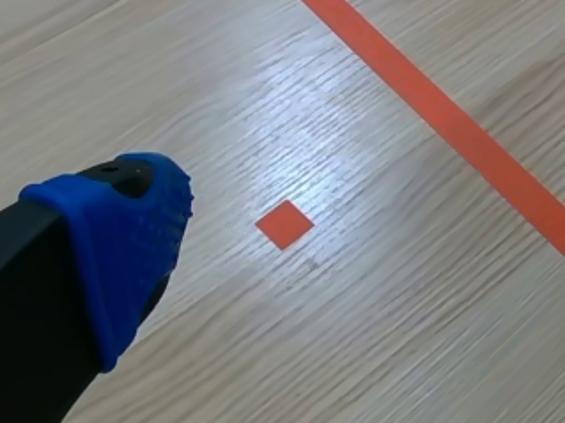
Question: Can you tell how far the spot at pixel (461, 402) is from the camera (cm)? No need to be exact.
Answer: 29

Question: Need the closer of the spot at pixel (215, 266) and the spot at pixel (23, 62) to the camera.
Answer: spot at pixel (215, 266)

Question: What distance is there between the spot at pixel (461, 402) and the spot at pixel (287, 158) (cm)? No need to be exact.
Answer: 14

